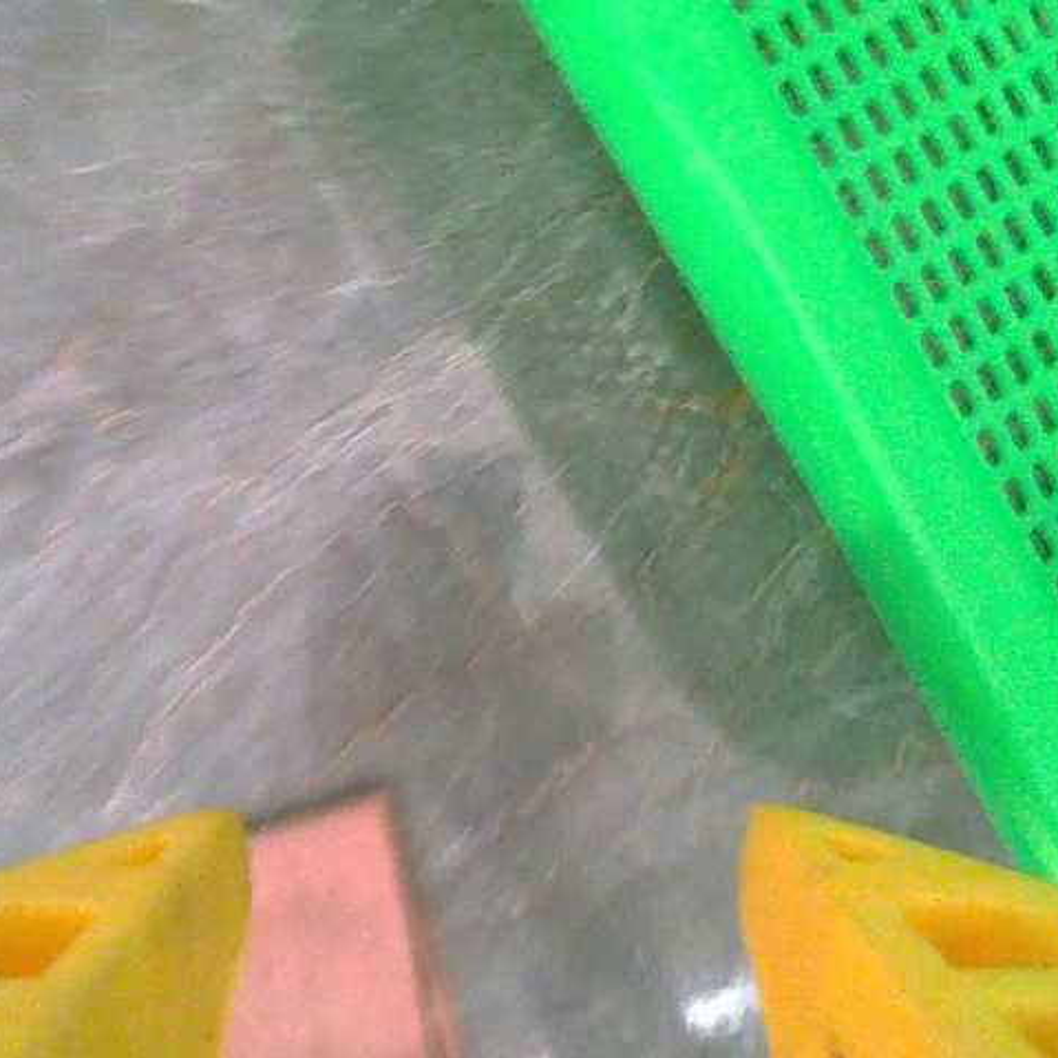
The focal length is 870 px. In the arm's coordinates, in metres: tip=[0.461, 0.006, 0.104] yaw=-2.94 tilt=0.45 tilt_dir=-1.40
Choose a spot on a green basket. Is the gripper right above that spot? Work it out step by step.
Green basket: at (915, 204)
Where the gripper would land: (487, 691)
Offset right in the image ≈ 0.088 m
Offset up in the image ≈ 0.100 m
Image right, in the arm's axes = (cos(yaw), sin(yaw)) = (cos(-2.94), sin(-2.94)) = (-0.980, -0.200)
Image up, in the arm's axes = (-sin(yaw), cos(yaw)) = (0.200, -0.980)
Move = offset right × image right + offset up × image up = 0.088 × (-0.980, -0.200) + 0.100 × (0.200, -0.980) = (-0.066, -0.116) m
Target = tip + move = (0.461, 0.006) + (-0.066, -0.116) = (0.395, -0.110) m
Length of the move = √((-0.066)² + (-0.116)²) = 0.133 m
Lined up (within 0.02 m)? 0.133 ≥ 0.02, so no
